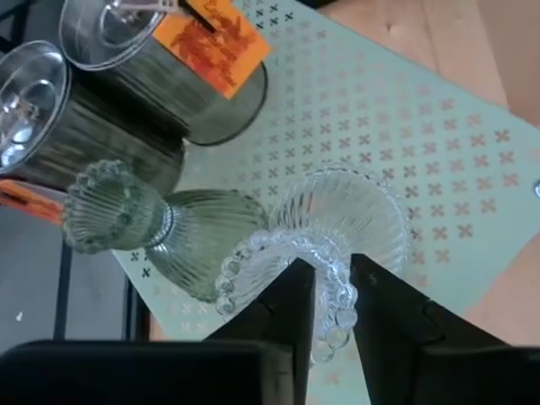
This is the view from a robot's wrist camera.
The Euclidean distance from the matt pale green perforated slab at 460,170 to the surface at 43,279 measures 79.2 inches.
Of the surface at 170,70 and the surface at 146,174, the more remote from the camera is the surface at 146,174.
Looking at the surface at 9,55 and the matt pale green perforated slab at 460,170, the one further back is the surface at 9,55.
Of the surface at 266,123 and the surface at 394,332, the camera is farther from the surface at 266,123.
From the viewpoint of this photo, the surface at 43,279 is 69.9 inches away.
